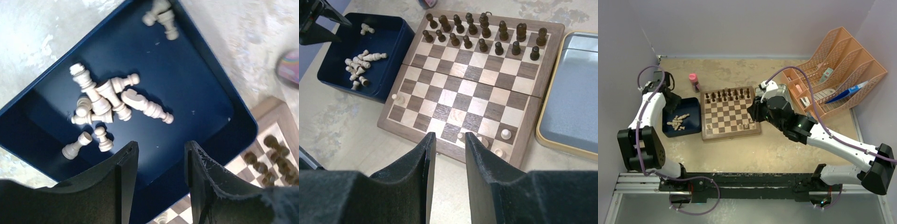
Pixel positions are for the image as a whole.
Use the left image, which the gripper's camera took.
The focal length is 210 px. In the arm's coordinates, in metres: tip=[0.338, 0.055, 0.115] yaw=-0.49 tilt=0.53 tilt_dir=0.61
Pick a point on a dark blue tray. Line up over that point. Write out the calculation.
Dark blue tray: at (185, 79)
Going straight down, the gripper lands at: (147, 106)
Gap right in the image ≈ 0.046 m
Gap up in the image ≈ 0.024 m
Image right, in the arm's axes = (cos(yaw), sin(yaw)) = (cos(-0.49), sin(-0.49)) = (0.882, -0.471)
Image up, in the arm's axes = (-sin(yaw), cos(yaw)) = (0.471, 0.882)
Move = gap right × image right + gap up × image up = 0.046 × (0.882, -0.471) + 0.024 × (0.471, 0.882) = (0.052, 0.000) m
Goal = tip + move = (0.338, 0.055) + (0.052, 0.000) = (0.390, 0.055) m
Length of the move = √(0.052² + 0.000²) = 0.052 m
Lined up before the move (within 0.02 m)? 0.052 ≥ 0.02, so no
